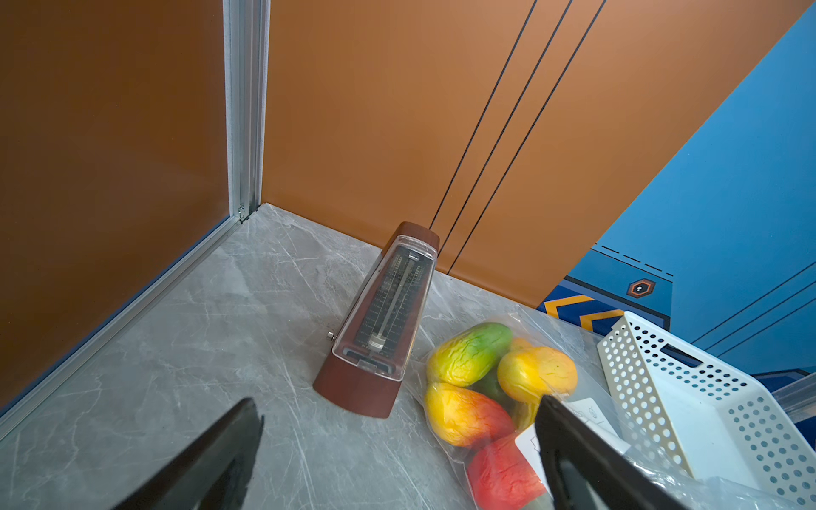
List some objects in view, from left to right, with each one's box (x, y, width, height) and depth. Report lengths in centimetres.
brown metronome: [313, 222, 126, 196]; 28.7 cm
plastic bag of fruit: [405, 314, 264, 196]; 33.8 cm
yellow green mango: [427, 323, 86, 64]; 33.8 cm
red fruit: [468, 434, 78, 76]; 26.5 cm

